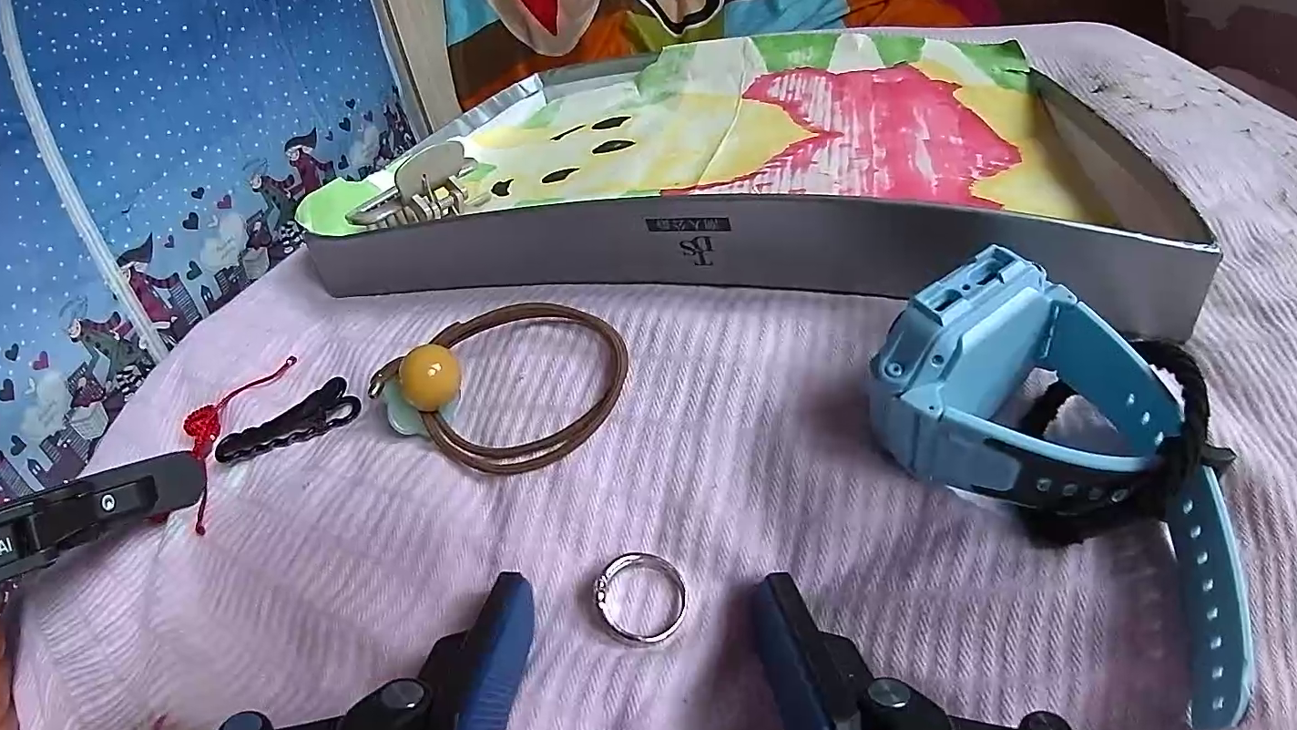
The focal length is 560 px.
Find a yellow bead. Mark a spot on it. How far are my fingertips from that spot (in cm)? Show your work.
Where the fingertips would meet: pixel (648, 600), depth ≈ 12.9 cm
Yellow bead: pixel (427, 372), depth ≈ 13.9 cm
Ahead = object depth - fingertip depth = 13.9 - 12.9 = 1.0 cm
Right of the fingertips ≈ -5.8 cm
Down from the fingertips ≈ -5.6 cm
Total distance = √(ahead² + right² + down²) = √(1.0² + (-5.8)² + (-5.6)²) = 8.1 cm
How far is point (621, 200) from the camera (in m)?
0.143
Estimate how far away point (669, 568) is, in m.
0.114
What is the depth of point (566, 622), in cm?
11.1
